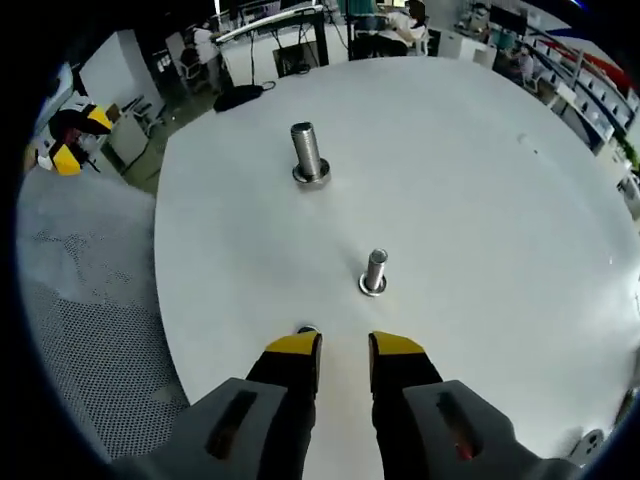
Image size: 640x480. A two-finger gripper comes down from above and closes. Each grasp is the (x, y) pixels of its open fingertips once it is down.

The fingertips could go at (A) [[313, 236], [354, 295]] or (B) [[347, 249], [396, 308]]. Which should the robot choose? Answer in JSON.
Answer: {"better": "B", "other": "slips"}

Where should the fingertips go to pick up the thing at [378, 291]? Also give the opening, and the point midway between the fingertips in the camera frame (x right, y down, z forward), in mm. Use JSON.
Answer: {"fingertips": [[351, 266], [397, 280]], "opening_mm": 31, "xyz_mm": [24, 21, 130]}

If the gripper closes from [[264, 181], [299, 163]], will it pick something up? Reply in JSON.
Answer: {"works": false, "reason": "finger_hits_object"}

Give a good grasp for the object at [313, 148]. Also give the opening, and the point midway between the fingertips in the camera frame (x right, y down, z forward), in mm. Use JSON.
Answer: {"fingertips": [[282, 167], [332, 143]], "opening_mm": 51, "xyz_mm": [-24, -75, 174]}

